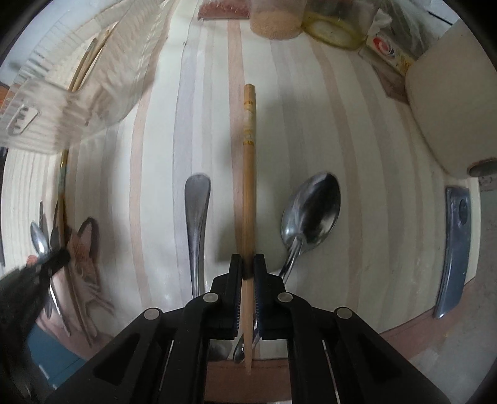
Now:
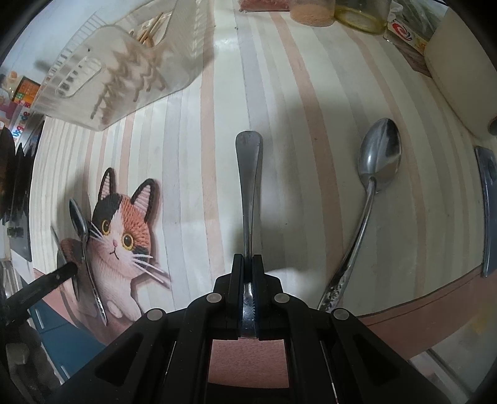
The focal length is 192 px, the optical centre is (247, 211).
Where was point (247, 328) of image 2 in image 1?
hidden
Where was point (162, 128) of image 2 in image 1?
[100, 165]
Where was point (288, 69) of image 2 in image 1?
[224, 100]
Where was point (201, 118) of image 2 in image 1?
[131, 159]
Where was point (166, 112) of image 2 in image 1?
[104, 147]
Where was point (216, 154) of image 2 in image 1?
[142, 202]
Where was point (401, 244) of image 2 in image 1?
[326, 300]
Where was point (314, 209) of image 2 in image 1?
hidden
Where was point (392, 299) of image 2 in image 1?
hidden
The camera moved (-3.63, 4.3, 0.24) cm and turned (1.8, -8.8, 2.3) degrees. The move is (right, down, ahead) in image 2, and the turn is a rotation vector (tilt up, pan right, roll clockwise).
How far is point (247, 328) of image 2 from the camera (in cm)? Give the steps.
In image 1: hidden, so can't triangulate
Depth ≈ 11.8 cm
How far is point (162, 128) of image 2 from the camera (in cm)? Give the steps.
In image 1: (100, 165)
Lens distortion: too large to triangulate
Depth ≈ 15.1 cm
